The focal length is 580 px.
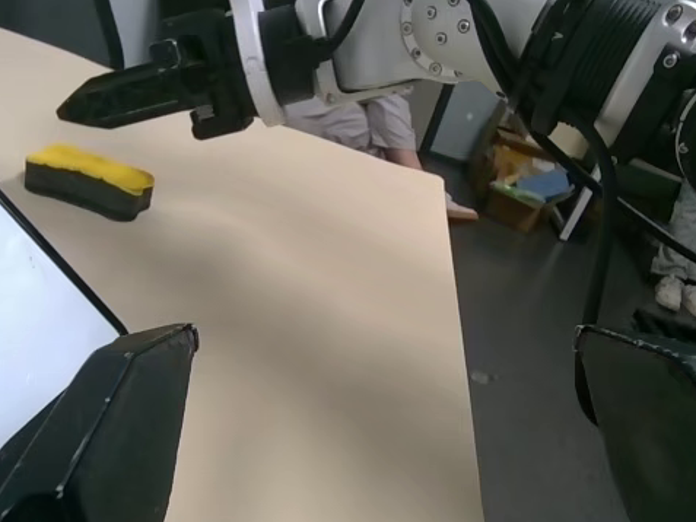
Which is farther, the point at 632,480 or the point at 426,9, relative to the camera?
the point at 426,9

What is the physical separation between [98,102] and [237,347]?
15.3 centimetres

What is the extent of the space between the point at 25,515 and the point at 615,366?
8.3cm

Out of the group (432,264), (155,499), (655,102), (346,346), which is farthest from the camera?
(432,264)

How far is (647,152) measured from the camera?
0.833 feet

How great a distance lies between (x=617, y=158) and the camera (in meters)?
0.26

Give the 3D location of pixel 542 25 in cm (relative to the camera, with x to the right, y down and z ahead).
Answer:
(8.3, -10.0, 25.0)

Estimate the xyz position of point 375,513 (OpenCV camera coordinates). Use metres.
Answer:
(0.012, 0.113, 0.248)

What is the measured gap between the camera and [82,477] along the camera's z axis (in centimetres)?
5.9

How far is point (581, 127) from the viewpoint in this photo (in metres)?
0.26

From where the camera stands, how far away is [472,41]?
0.28 metres

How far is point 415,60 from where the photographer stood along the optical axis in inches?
11.70

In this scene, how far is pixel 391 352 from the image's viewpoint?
0.35 metres

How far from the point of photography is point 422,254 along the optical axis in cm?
48.6

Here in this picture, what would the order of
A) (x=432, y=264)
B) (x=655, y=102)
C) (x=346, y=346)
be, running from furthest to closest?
(x=432, y=264), (x=346, y=346), (x=655, y=102)

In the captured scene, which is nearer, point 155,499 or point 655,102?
point 155,499

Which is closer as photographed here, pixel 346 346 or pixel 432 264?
pixel 346 346

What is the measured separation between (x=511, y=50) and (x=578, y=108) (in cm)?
4.1

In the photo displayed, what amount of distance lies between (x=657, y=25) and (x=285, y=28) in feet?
0.55

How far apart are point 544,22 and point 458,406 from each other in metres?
0.20

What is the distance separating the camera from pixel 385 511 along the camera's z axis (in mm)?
251

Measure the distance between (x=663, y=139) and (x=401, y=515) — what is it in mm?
199

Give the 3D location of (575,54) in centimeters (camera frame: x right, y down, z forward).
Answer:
(9.5, -8.7, 24.6)
